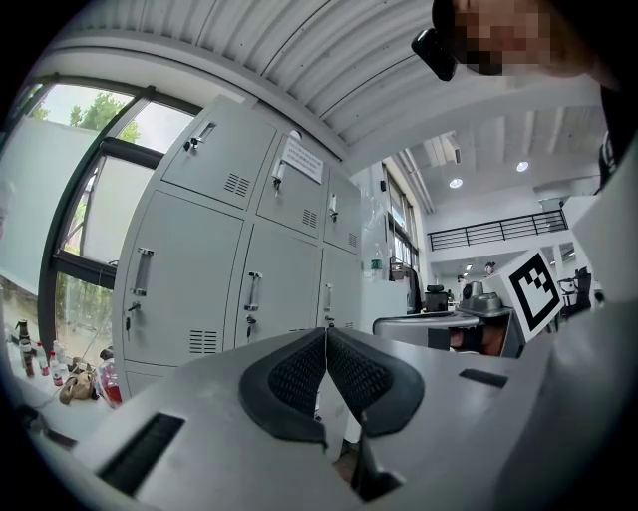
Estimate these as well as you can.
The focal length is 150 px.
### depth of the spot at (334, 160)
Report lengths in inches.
About 62.3 inches from the camera.

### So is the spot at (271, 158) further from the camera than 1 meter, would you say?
no

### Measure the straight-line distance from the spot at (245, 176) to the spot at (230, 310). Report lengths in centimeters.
approx 40.8 centimeters

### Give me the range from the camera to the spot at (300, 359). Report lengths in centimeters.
About 7.4 centimeters from the camera.

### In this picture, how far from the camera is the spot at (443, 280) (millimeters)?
Approximately 5228 millimeters.

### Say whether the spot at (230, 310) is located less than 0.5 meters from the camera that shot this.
yes

